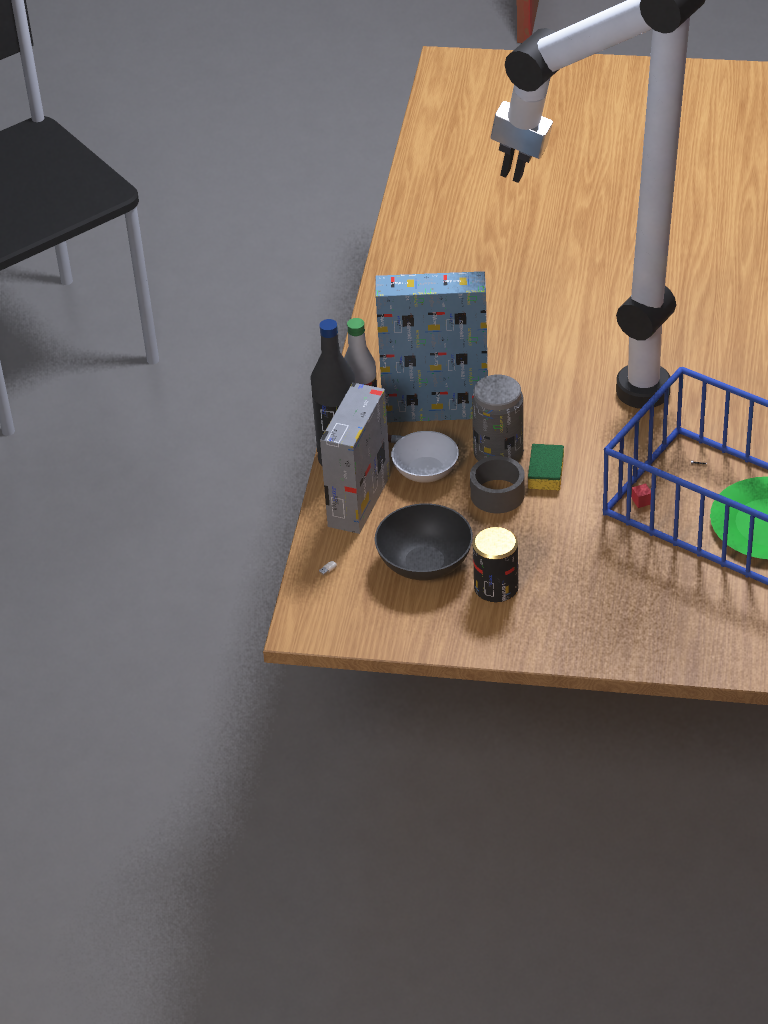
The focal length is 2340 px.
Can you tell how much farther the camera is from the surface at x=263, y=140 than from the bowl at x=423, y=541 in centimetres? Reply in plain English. It's 196 centimeters farther away.
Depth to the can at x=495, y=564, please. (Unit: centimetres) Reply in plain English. Its depth is about 381 centimeters.
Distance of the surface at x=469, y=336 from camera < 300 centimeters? no
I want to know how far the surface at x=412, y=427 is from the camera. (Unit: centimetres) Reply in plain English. 420 centimeters from the camera.
